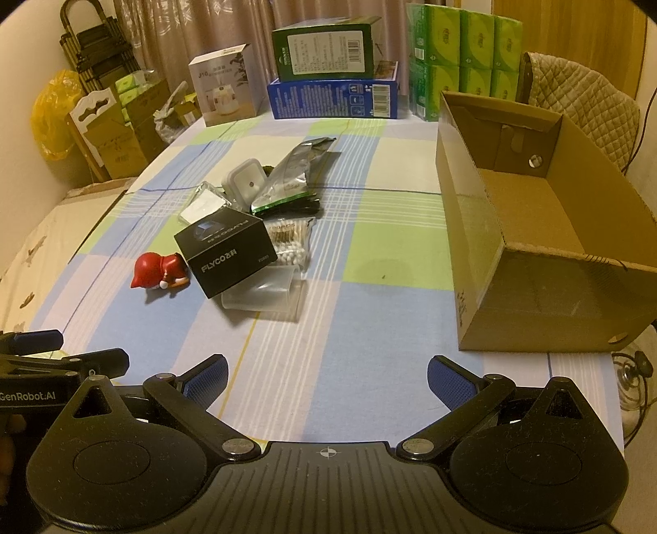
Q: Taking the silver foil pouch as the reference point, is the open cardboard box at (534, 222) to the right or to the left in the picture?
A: right
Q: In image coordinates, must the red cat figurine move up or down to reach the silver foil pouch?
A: up
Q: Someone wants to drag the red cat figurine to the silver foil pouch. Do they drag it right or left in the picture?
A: right
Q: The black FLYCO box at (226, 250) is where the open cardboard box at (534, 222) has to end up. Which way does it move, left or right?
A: left
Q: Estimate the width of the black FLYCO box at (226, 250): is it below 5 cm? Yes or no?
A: No
